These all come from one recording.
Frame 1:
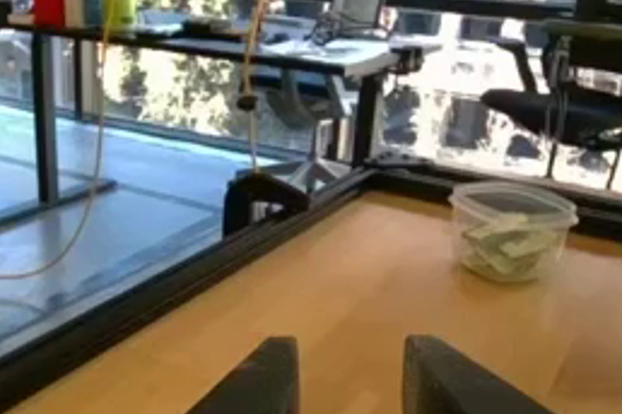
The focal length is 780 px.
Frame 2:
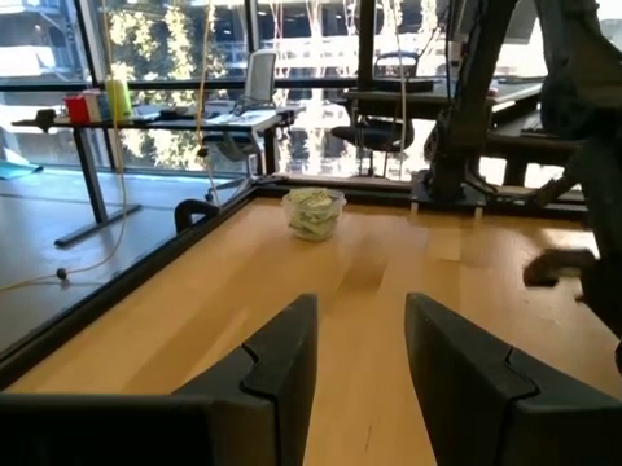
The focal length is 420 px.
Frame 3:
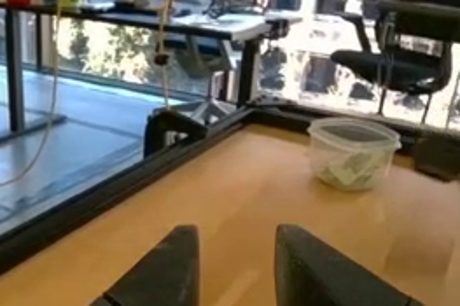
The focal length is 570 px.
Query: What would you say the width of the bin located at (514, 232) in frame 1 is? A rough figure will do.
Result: 88mm
